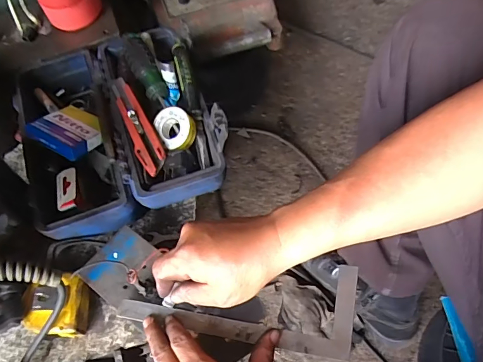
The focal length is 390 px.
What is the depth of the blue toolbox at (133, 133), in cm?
52.6
